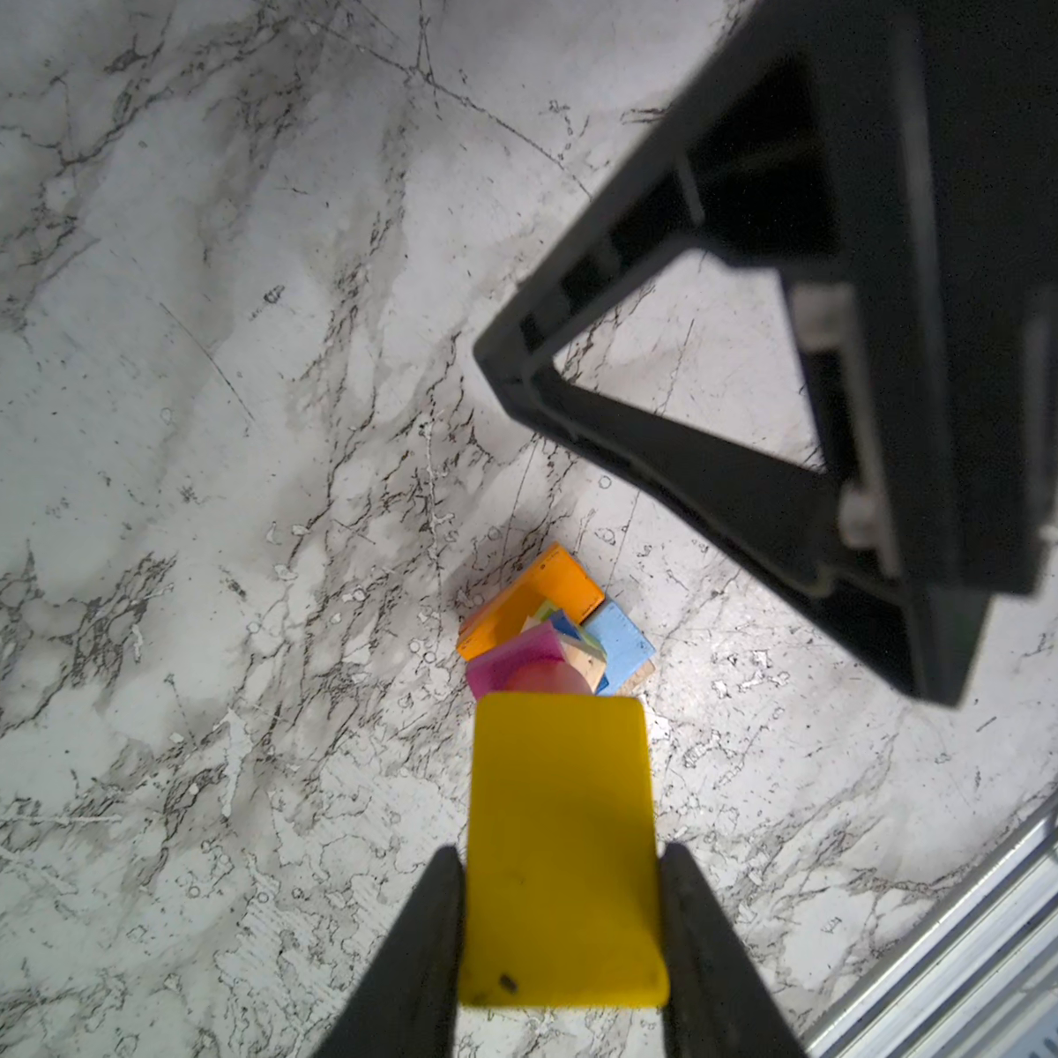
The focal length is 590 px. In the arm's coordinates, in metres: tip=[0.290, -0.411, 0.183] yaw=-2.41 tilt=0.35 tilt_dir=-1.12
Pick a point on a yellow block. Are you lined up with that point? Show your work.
Yellow block: pixel (562, 850)
Spot straight below the gripper: (548, 886)
Error right in the image ≈ 0.001 m
Error up in the image ≈ 0.009 m
Image right, in the arm's axes = (cos(yaw), sin(yaw)) = (cos(-2.41), sin(-2.41)) = (-0.744, -0.668)
Image up, in the arm's axes = (-sin(yaw), cos(yaw)) = (0.668, -0.744)
Move = error right × image right + error up × image up = 0.001 × (-0.744, -0.668) + 0.009 × (0.668, -0.744) = (0.005, -0.007) m
Target = tip + move = (0.290, -0.411) + (0.005, -0.007) = (0.295, -0.418) m
Distance to move = √(0.005² + (-0.007)²) = 0.009 m
Lined up (within 0.02 m)? 0.009 < 0.02, so yes
